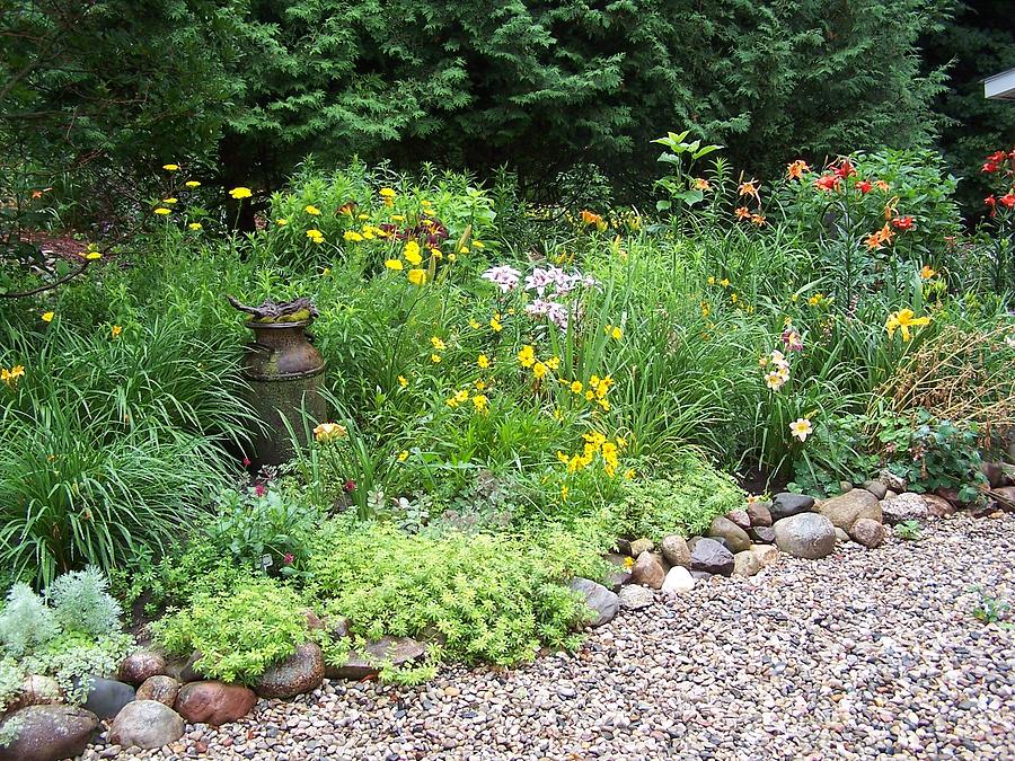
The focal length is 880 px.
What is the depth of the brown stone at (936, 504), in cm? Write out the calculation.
Endpoints: (920, 494), (954, 512)
True span ~ 16.4 cm
Apparent span = sqrt((954 - 920)**2 + (512 - 494)**2) = 38 px
Distance from the camera = focal length * true span / apparent span = 880 * 16.4 / 38 = 379.8 cm
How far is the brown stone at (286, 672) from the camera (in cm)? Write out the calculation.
Endpoints: (258, 695), (320, 647)
True span ~ 21.2 cm
Apparent span = sqrt((320 - 258)**2 + (695 - 647)**2) = 78 px
Distance from the camera = focal length * true span / apparent span = 880 * 21.2 / 78 = 239.2 cm
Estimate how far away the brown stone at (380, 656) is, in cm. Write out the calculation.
Endpoints: (326, 677), (422, 642)
True span ~ 28.7 cm
Apparent span = sqrt((422 - 326)**2 + (677 - 642)**2) = 102 px
Distance from the camera = focal length * true span / apparent span = 880 * 28.7 / 102 = 247.6 cm
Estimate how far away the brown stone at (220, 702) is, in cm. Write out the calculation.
Endpoints: (175, 699), (254, 706)
True span ~ 20.6 cm
Apparent span = sqrt((254 - 175)**2 + (706 - 699)**2) = 79 px
Distance from the camera = focal length * true span / apparent span = 880 * 20.6 / 79 = 229.5 cm
